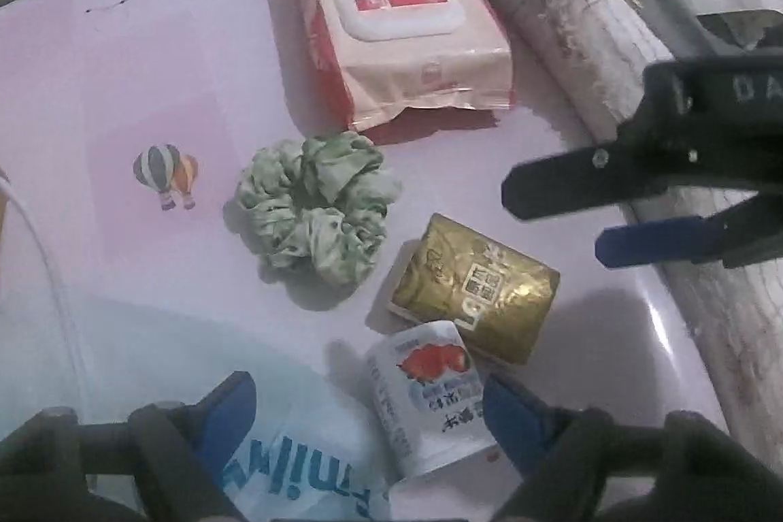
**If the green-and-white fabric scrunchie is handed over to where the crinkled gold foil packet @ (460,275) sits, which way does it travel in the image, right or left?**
right

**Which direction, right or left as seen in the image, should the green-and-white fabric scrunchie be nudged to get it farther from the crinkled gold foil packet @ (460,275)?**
left

